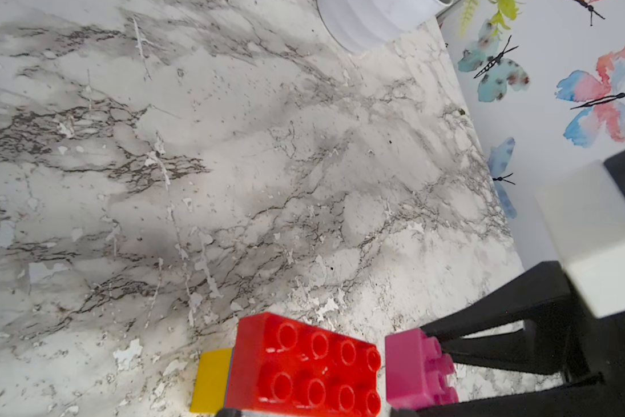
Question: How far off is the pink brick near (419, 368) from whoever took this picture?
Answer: approximately 161 millimetres

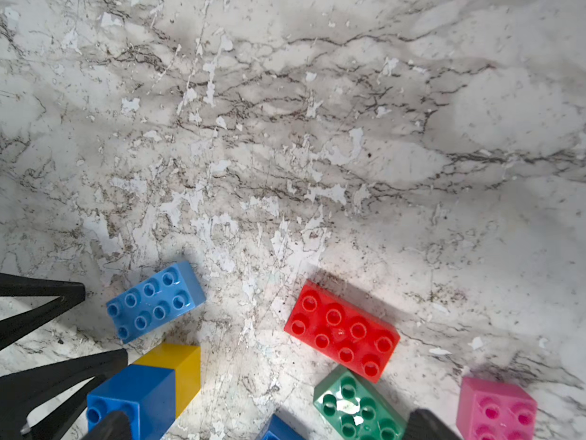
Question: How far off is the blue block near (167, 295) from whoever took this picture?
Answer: approximately 220 millimetres

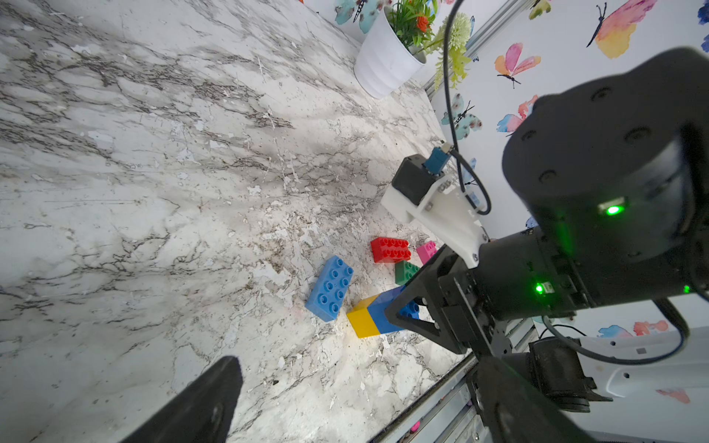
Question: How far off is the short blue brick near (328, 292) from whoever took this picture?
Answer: approximately 272 millimetres

